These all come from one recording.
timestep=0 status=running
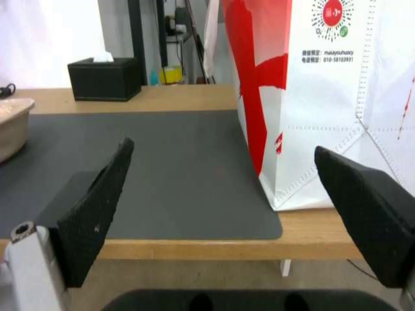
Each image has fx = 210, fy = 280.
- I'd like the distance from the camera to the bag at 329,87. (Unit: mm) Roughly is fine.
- approx. 236 mm
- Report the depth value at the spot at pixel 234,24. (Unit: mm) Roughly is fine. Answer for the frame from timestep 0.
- approx. 292 mm
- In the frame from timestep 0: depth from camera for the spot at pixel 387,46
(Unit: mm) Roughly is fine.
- approx. 222 mm
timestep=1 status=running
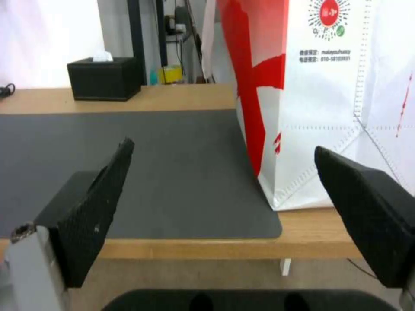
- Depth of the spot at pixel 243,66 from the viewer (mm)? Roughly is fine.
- approx. 286 mm
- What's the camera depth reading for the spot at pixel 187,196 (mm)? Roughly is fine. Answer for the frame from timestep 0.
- approx. 328 mm
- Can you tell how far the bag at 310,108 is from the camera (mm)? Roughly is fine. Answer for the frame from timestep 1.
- approx. 246 mm
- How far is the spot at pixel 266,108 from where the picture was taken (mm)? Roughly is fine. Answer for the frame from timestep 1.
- approx. 266 mm
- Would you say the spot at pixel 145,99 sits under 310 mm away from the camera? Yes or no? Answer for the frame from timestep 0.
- no
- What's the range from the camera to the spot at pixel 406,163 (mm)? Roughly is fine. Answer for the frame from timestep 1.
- approx. 254 mm
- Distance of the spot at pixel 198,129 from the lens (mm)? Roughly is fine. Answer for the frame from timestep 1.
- approx. 522 mm
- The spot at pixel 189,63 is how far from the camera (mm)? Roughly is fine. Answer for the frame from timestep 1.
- approx. 2744 mm
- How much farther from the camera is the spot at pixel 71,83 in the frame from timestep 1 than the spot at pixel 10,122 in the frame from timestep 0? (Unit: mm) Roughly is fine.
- 303 mm
